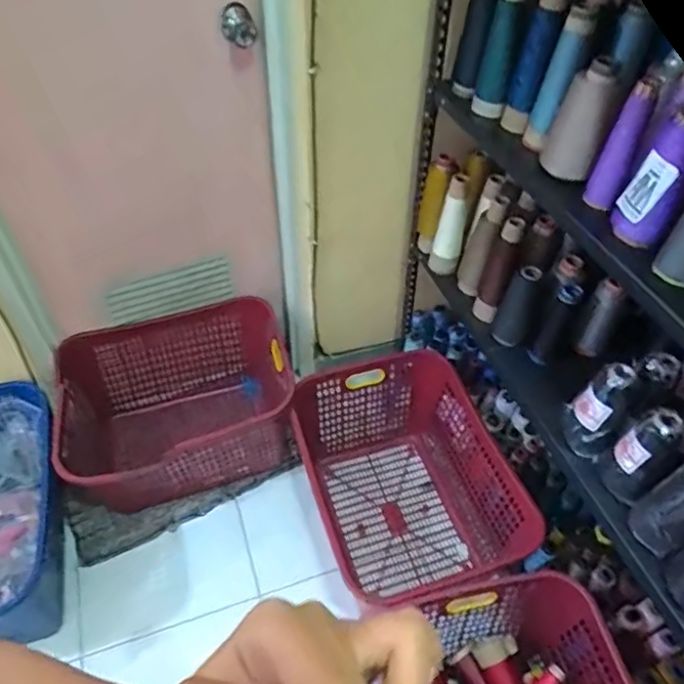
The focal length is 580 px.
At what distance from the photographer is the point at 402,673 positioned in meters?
0.204

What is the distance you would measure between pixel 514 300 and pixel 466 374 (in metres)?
0.414

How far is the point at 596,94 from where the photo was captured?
0.804 metres

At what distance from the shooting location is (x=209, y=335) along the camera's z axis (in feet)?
5.021

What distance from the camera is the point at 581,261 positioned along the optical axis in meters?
1.082

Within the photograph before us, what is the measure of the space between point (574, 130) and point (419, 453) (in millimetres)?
933

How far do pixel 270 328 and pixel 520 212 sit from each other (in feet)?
2.438

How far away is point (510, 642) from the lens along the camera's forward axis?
1122 millimetres

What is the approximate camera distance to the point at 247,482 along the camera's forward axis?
147.3 cm

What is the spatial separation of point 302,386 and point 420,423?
0.364 m

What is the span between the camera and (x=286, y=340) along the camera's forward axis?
1.601 m

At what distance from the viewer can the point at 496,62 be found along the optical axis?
3.188 ft

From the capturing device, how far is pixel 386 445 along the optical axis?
5.107 ft

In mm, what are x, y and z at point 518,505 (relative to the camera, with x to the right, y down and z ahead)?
(379, 350, 1241)

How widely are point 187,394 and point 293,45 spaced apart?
95.2cm

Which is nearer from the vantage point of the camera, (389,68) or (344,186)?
(389,68)

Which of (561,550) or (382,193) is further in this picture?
(382,193)

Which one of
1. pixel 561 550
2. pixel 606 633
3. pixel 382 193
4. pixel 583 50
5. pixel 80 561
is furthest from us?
pixel 382 193

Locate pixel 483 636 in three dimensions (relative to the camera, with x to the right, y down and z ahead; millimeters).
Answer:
(279, 580, 1140)

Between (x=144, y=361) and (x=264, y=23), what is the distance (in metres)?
0.865

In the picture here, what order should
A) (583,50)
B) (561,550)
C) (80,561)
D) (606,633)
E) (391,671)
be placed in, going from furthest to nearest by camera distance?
(80,561) > (561,550) > (606,633) > (583,50) > (391,671)

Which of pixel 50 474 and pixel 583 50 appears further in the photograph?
pixel 50 474

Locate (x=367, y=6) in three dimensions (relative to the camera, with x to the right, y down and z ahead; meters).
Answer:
(0.048, -0.641, 1.106)
